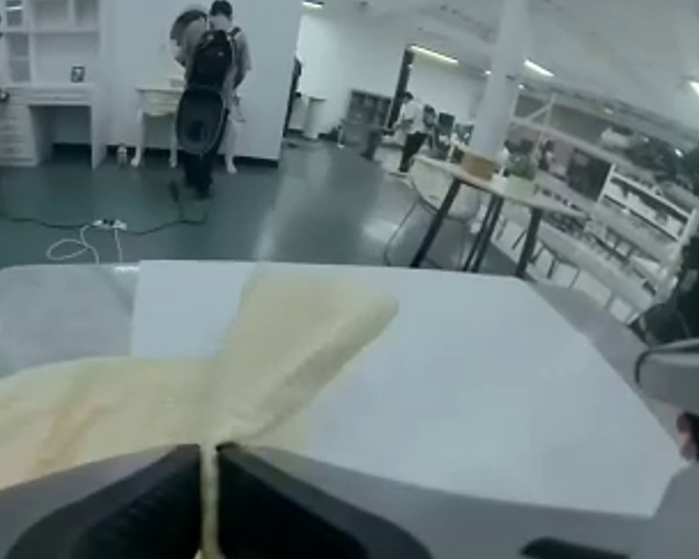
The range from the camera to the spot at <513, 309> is 0.63 m.
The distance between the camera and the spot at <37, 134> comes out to 2.10 m.
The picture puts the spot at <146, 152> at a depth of 3.01 m.
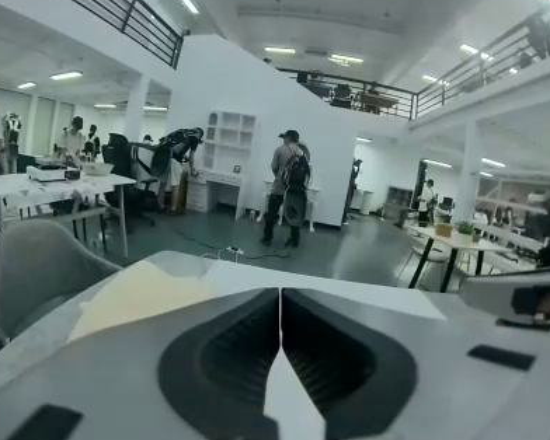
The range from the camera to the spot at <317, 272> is 2.31 m.
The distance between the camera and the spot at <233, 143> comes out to 3.73 m.
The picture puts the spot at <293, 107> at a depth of 3.56 m.
